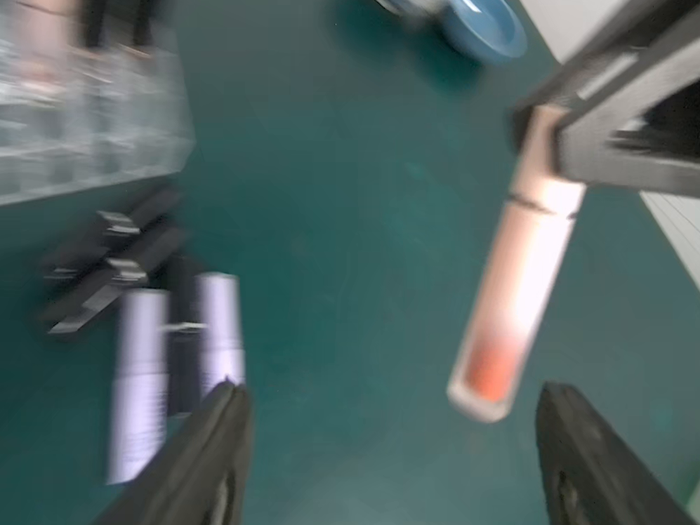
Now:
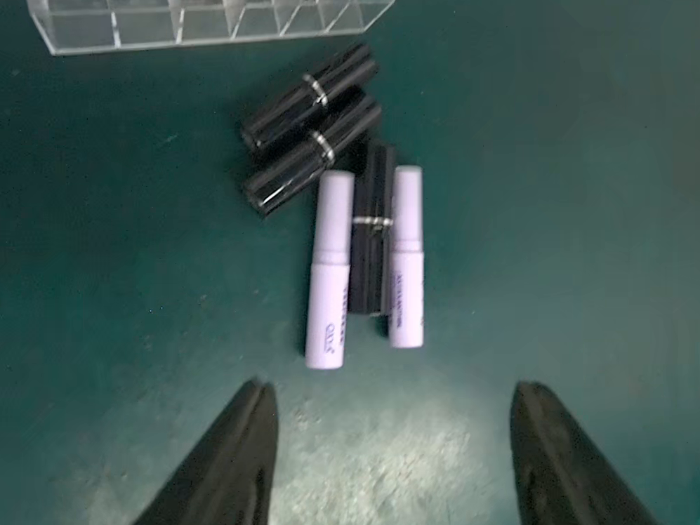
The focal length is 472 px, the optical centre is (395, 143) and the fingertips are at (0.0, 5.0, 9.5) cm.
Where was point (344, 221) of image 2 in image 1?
[150, 333]
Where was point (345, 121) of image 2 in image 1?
[150, 246]
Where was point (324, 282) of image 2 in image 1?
[127, 394]
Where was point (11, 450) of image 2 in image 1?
out of view
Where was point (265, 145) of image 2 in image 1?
[64, 278]
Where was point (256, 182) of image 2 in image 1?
[54, 312]
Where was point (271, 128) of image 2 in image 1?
[68, 262]
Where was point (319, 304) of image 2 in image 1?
[121, 416]
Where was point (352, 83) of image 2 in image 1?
[159, 213]
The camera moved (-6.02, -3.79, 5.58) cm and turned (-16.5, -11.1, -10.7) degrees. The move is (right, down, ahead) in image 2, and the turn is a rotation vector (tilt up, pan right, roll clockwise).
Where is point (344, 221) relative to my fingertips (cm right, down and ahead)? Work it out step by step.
Match in image 1: (150, 333)
Lens distortion: small
Corrected for the turn = (150, 333) rotated by (16.5, 11.1, 10.7) degrees = (252, 146)
Parallax in x = 252 − 344 = -92 px
Pixels from centre = 252 − 395 = -143 px
Depth = (focal length × move right − pixels from centre × move ahead) / parallax = (472 × (-6.02) − (-143) × 5.58) / (-92) = (-2841.44 − (-797.94)) / (-92) = -2043.5 / (-92) = 22.2 cm
Right of the camera ≈ -2.4 cm
Down from the camera ≈ 3.4 cm
From the fingertips = (right, down, depth) − fingertips = (-2.4, 3.4, 22.2) − (0.0, 5.0, 9.5) = (-2.4, -1.6, 12.7) cm
Between the fingers? no
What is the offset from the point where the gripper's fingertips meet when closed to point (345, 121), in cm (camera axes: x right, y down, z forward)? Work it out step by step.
Match in image 1: (150, 246)
Lens distortion: small
Corrected for the turn = (150, 246) rotated by (16.5, 11.1, 10.7) degrees = (257, 71)
Parallax in x = 257 − 345 = -88 px
Pixels from centre = 257 − 395 = -138 px
Depth = (focal length × move right − pixels from centre × move ahead) / parallax = (472 × (-6.02) − (-138) × 5.58) / (-88) = (-2841.44 − (-770.04)) / (-88) = -2071.4 / (-88) = 23.5 cm
Right of the camera = (x − centre x) × depth / focal length = (345 − 395) × 23.5 / 472 = -2.5 cm
Down from the camera = (y − centre y) × depth / focal length = (121 − 143) × 23.5 / 472 = -1.1 cm
From the fingertips = (right, down, depth) − fingertips = (-2.5, -1.1, 23.5) − (0.0, 5.0, 9.5) = (-2.5, -6.1, 14.0) cm
Between the fingers? no
